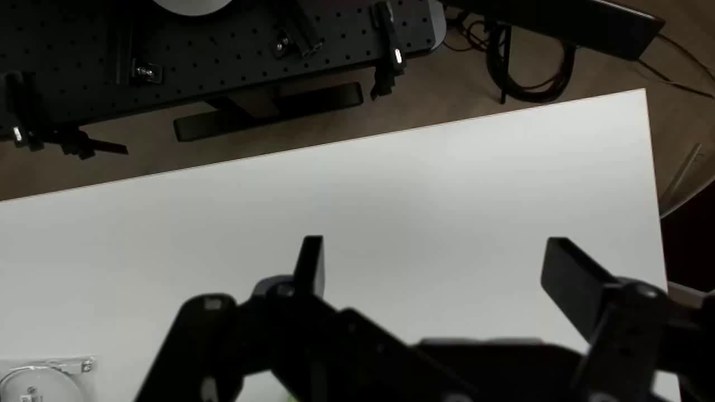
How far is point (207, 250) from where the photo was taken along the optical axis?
24.75 inches

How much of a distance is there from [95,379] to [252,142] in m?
0.954

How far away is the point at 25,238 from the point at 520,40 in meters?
1.534

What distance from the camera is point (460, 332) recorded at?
0.674 meters

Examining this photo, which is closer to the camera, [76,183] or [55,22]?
[55,22]

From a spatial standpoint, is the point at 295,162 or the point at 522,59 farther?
the point at 522,59

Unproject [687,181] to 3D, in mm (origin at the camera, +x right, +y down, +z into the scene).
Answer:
(1214, -80, 1523)

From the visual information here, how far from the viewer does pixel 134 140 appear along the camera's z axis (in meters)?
1.427

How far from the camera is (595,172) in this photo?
0.671 metres

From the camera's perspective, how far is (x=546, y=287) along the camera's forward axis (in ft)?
0.522

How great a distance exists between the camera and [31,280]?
0.610 m

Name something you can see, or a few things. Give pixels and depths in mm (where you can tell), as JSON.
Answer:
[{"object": "white tabletop", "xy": [447, 196], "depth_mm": 654}, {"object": "black perforated board", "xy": [195, 61], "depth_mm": 592}, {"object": "bagged cable", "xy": [42, 379]}]

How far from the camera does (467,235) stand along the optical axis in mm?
662

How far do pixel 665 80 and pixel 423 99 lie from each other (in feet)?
2.967

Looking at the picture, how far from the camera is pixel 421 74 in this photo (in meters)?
1.477

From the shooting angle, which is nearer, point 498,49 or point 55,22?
point 55,22

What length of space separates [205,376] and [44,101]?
0.671m

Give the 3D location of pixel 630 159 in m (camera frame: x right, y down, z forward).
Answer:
(0.444, -0.071, 0.673)
